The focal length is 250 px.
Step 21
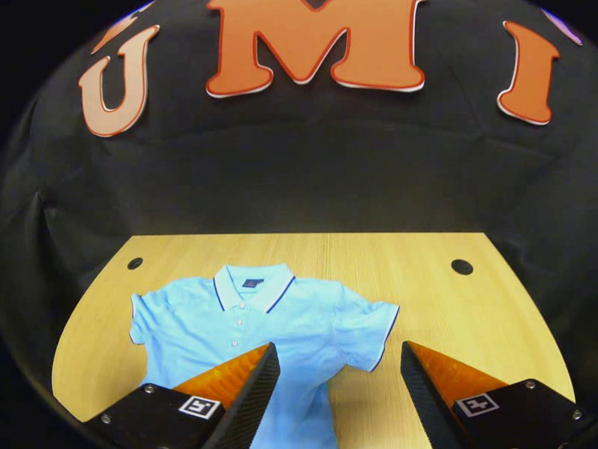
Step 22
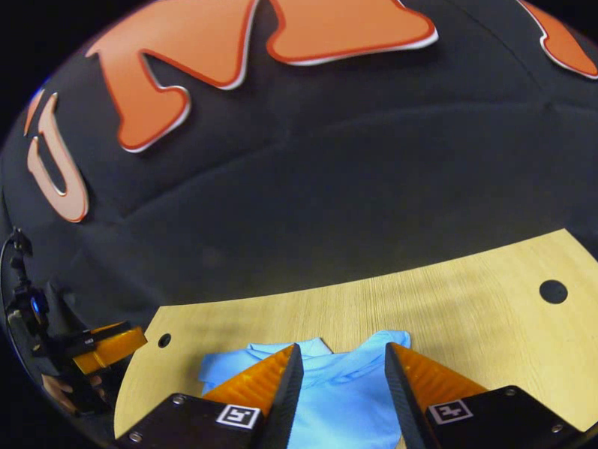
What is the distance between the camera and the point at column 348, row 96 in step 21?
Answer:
34.3 cm.
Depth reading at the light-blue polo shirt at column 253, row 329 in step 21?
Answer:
34.8 cm.
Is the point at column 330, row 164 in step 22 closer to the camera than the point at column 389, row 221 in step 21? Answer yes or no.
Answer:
Yes.
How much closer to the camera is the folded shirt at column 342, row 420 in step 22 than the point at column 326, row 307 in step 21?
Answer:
17.0 cm.
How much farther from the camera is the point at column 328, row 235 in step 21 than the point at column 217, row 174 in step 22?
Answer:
30.5 cm.
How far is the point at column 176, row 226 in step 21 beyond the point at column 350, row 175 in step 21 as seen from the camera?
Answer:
16.1 cm.
